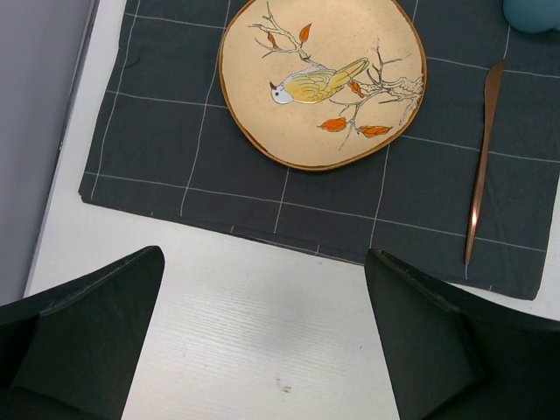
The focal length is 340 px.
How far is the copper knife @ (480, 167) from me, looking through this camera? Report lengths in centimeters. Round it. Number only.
34

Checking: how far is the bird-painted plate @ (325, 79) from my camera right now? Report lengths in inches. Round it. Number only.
14

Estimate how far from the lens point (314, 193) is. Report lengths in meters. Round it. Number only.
0.34

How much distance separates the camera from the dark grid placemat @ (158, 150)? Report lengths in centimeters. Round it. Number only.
35

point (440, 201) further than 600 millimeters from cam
No.

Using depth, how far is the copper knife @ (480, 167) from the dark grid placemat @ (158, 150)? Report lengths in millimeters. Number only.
328

